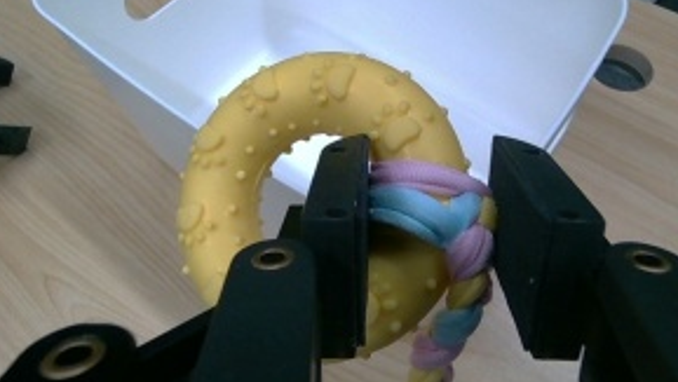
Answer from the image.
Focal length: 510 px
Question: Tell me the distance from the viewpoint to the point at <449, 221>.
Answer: Approx. 0.091 meters

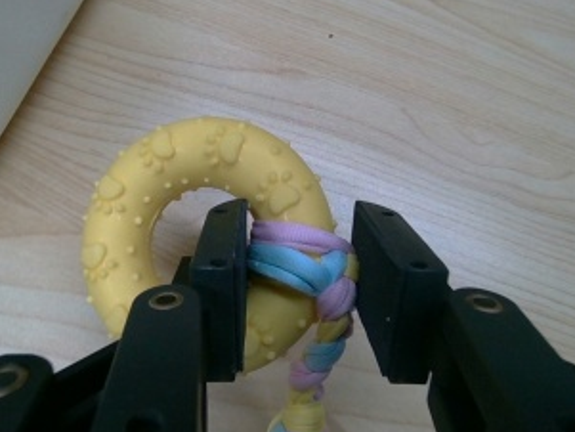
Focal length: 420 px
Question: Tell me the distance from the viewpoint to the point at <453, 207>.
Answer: Approx. 0.170 meters

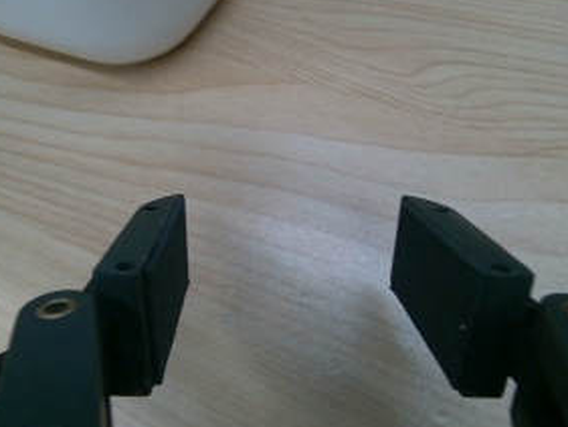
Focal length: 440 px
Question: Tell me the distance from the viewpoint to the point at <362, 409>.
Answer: Approx. 0.109 meters

